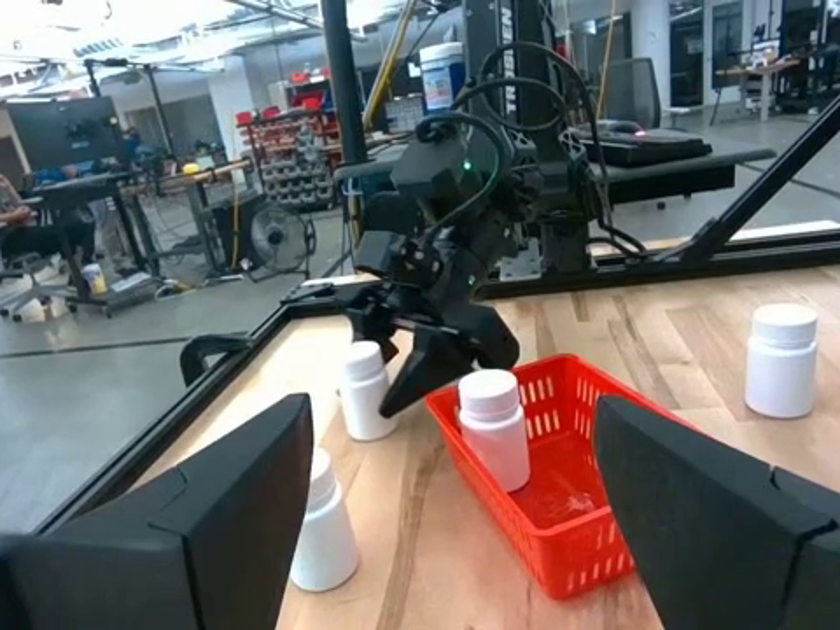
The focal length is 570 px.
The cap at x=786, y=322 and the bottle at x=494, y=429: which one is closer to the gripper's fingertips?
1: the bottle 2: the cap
1

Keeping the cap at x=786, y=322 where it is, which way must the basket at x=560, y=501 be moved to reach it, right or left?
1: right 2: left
1

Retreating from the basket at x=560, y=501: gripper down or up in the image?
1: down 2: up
2

